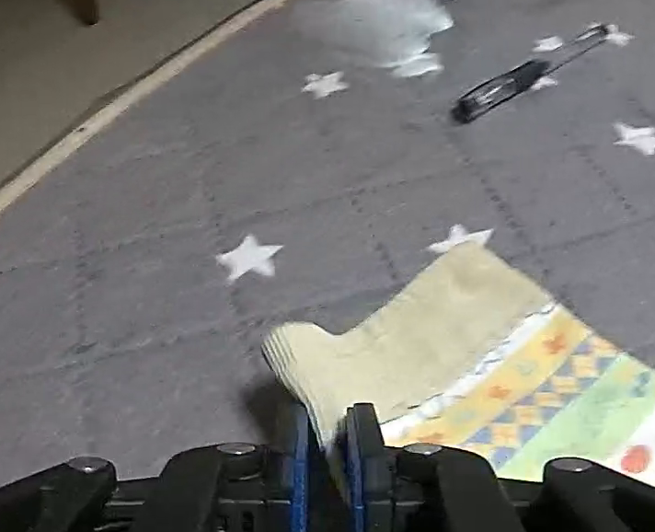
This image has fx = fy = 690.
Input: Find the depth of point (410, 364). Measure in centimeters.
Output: 20
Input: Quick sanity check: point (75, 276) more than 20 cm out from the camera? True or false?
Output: True
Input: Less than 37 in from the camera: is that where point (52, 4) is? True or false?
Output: False
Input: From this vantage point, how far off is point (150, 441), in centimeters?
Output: 19
